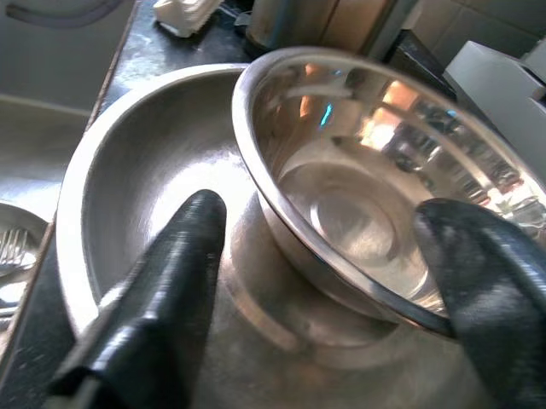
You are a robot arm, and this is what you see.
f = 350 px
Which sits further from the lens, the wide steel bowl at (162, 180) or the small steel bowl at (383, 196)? small steel bowl
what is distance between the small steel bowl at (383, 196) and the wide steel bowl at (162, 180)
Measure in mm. 104
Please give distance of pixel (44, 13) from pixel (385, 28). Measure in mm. 374
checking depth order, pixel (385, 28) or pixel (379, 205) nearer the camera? pixel (379, 205)
